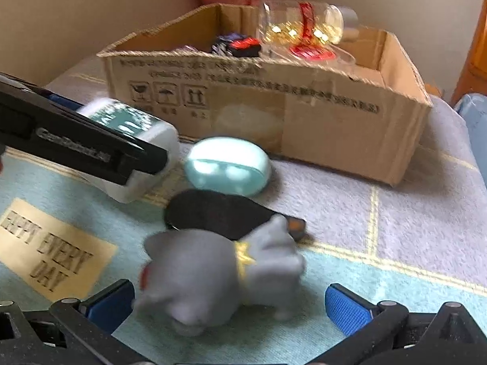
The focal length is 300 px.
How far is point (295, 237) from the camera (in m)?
0.177
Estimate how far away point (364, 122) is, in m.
0.176
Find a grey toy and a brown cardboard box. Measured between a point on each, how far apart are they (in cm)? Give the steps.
Grey toy: at (197, 277), depth ≈ 11.4 cm
Brown cardboard box: at (359, 122), depth ≈ 17.7 cm
Difference in the image plane ≈ 13.0 cm
Depth difference = 17.7 − 11.4 = 6.3 cm
Distance = √(difference in the image plane² + depth difference²) = √(13.0² + 6.3²) = 14.4 cm
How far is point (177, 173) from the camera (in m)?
0.219
